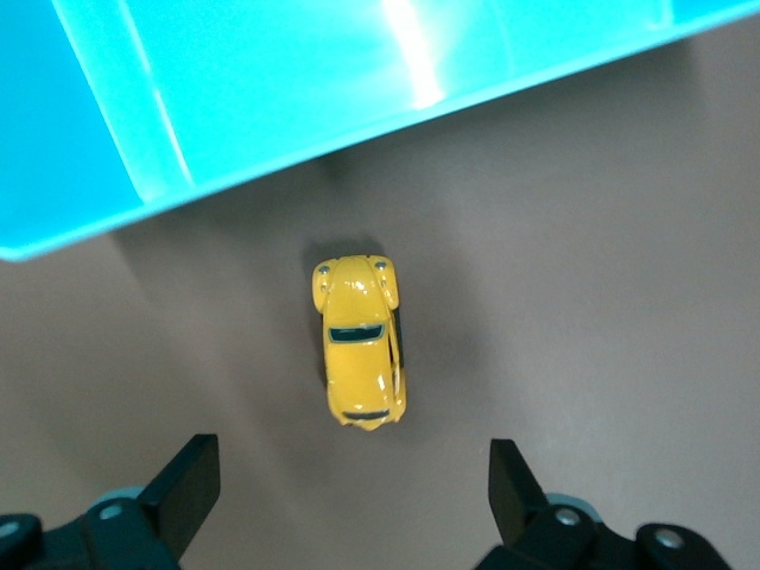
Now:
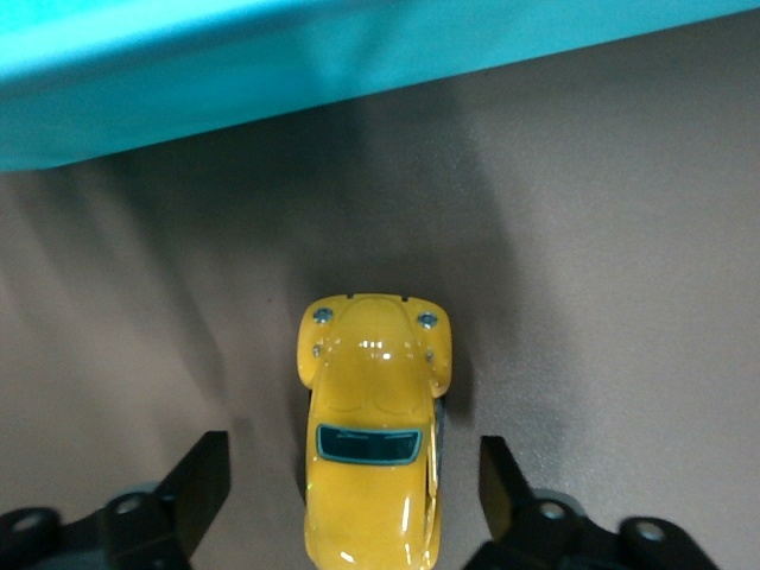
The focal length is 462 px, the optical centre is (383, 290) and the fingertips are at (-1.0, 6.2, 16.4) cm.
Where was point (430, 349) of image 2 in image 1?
[384, 280]
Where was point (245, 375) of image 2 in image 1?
[282, 314]
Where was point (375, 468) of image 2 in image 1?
[361, 344]
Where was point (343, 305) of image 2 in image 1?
[335, 263]
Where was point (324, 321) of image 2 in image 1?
[325, 272]
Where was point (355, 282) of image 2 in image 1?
[339, 251]
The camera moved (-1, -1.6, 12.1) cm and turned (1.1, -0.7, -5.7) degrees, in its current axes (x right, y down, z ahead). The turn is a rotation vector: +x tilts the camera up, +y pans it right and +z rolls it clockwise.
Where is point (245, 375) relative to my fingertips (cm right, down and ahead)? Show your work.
In image 1: (282, 314)
Lens distortion: small
Corrected for the turn = (282, 314) rotated by (-1.1, 0.7, 5.7) degrees = (285, 313)
Disparity in y = 313 - 375 = -62 px
Pixels from centre = 313 - 290 = 23 px
Depth = (focal length * move down - pixels from centre * move ahead) / disparity = (462 * (-1.6) - 23 * 12.1) / (-62) = (-739.2 - 278.3) / (-62) = -1017.5 / (-62) = 16.4 cm
Right of the camera = (x - centre x) * depth / focal length = (245 - 383) * 16.4 / 462 = -4.9 cm
Down from the camera = (y - centre y) * depth / focal length = (375 - 290) * 16.4 / 462 = 3.0 cm
Offset = (right, down, depth) - fingertips = (-4.9, 3.0, 16.4) - (-1.0, 6.2, 16.4) = (-3.9, -3.2, 0.0) cm
Between the fingers? no
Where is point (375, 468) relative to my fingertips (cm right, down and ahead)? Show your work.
In image 1: (361, 344)
Lens distortion: small
Corrected for the turn = (361, 344) rotated by (-1.1, 0.7, 5.7) degrees = (361, 351)
Disparity in y = 351 - 468 = -117 px
Pixels from centre = 351 - 290 = 61 px
Depth = (focal length * move down - pixels from centre * move ahead) / disparity = (462 * (-1.6) - 61 * 12.1) / (-117) = (-739.2 - 738.1) / (-117) = -1477.3 / (-117) = 12.6 cm
Right of the camera = (x - centre x) * depth / focal length = (375 - 383) * 12.6 / 462 = -0.2 cm
Down from the camera = (y - centre y) * depth / focal length = (468 - 290) * 12.6 / 462 = 4.9 cm
Offset = (right, down, depth) - fingertips = (-0.2, 4.9, 12.6) - (-1.0, 6.2, 16.4) = (0.8, -1.3, -3.8) cm
Between the fingers? maybe
